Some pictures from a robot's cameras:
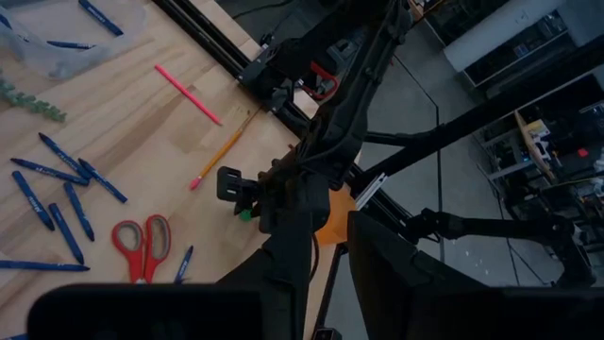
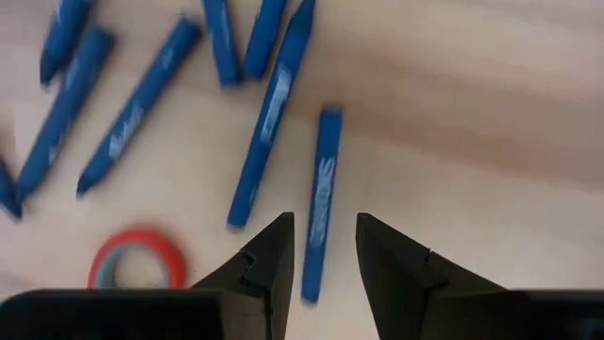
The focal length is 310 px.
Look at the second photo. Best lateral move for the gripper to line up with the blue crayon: left.
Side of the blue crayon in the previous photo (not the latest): left.
